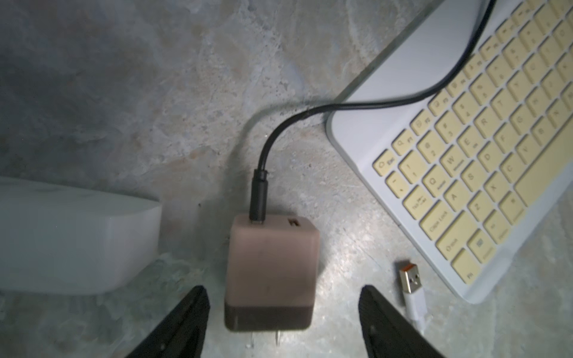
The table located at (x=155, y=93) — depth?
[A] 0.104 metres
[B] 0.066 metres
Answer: [A]
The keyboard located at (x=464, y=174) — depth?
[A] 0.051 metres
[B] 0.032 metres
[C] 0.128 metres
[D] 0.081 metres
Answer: [C]
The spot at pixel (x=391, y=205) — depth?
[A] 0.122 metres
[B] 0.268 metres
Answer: [A]
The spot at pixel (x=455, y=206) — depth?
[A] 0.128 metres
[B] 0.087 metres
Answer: [A]
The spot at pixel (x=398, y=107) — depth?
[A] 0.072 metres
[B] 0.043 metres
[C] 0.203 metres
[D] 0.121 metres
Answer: [D]
